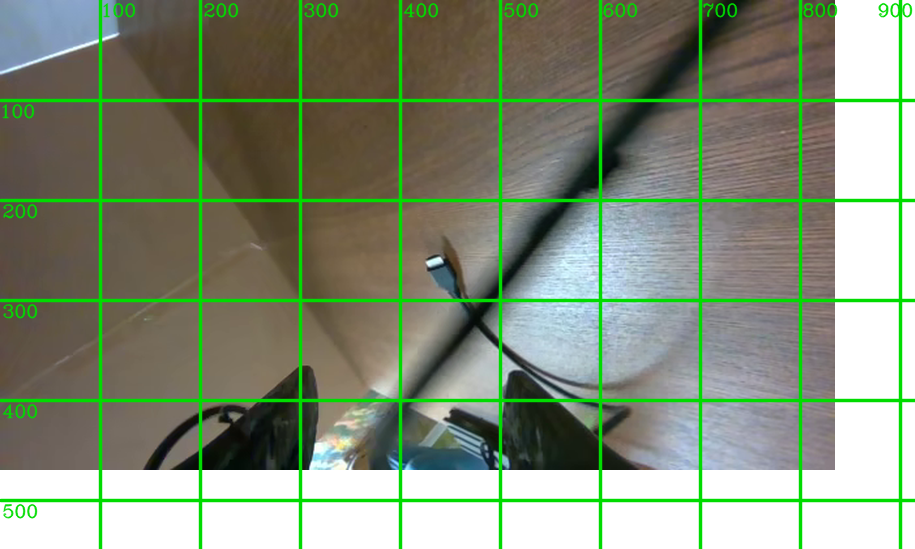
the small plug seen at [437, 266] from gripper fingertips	0.305 meters
